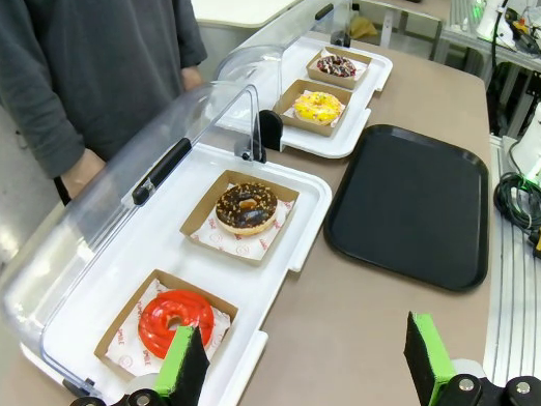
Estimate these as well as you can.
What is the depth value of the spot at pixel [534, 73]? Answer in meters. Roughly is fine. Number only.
1.46
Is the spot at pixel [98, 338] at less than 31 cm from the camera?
No
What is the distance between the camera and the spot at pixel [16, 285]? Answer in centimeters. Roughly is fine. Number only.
30
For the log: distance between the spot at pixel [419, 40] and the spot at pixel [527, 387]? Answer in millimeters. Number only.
2171
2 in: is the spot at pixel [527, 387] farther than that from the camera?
Yes
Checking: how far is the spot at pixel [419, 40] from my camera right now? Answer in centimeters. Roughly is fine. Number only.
187
